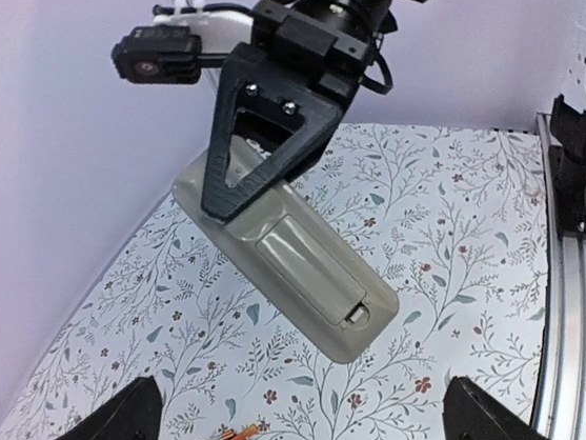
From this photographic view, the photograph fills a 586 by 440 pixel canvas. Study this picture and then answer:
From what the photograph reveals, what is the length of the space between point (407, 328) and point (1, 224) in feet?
2.08

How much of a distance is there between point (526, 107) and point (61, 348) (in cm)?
97.0

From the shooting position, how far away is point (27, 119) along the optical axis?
48.3 centimetres

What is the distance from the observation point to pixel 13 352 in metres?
0.48

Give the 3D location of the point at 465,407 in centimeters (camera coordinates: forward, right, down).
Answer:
(7.9, 4.5, 5.0)

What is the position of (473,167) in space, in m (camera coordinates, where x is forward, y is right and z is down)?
(0.525, 0.292, -0.084)

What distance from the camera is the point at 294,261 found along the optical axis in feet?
0.55

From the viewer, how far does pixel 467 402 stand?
0.256 feet

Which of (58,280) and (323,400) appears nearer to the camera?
(323,400)

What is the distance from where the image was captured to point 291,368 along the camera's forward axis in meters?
0.39

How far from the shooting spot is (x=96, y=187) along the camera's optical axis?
0.62 m

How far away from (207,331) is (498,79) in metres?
0.65

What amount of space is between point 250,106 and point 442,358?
321 mm

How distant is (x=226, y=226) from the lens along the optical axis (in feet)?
0.56

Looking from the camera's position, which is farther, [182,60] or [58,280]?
[58,280]

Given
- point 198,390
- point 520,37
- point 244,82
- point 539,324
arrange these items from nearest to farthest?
point 244,82 → point 539,324 → point 198,390 → point 520,37

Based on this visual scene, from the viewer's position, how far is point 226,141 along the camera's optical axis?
0.17 meters

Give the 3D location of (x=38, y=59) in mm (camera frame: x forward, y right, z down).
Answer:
(476, -447, -278)

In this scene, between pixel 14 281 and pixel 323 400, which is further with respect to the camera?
pixel 14 281

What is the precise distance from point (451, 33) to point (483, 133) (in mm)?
191

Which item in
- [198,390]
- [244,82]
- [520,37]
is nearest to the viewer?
[244,82]

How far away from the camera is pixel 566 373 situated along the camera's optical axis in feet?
0.90

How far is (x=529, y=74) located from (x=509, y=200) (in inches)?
10.88
